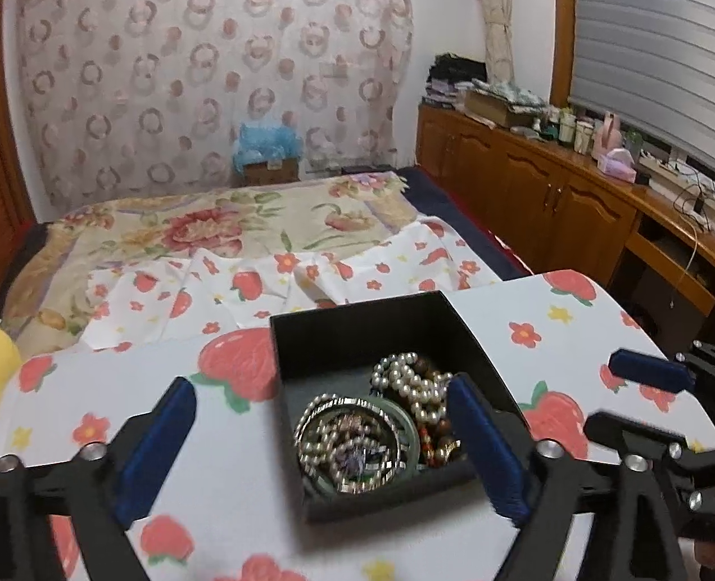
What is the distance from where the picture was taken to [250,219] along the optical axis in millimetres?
1044

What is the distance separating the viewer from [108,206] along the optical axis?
998 mm

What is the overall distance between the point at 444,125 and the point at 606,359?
190.0cm

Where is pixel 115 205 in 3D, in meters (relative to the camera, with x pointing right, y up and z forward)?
(-0.879, 0.313, 1.014)

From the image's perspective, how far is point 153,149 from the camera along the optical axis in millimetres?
1558

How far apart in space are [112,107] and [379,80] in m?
1.536

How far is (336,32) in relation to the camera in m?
1.540

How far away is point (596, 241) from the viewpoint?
3.596 feet

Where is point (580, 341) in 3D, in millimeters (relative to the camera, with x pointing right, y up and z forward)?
(229, -52, 297)

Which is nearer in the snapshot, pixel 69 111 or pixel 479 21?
pixel 69 111

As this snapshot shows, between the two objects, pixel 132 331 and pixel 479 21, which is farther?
pixel 479 21

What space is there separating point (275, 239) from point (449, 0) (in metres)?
1.993

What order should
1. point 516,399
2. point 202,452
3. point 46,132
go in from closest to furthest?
point 202,452
point 516,399
point 46,132

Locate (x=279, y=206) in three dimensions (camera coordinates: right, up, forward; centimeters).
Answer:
(-25.9, 28.3, 112.0)

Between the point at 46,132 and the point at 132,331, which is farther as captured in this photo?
the point at 46,132

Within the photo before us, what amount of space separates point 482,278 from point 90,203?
81.52 inches

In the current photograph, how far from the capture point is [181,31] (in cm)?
124.1

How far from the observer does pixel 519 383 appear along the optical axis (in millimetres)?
258

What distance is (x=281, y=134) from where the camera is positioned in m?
1.771

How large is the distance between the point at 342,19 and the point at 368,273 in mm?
1628

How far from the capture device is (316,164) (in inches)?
78.14

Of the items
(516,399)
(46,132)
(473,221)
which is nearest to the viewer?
(516,399)

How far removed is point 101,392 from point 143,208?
3.539 feet
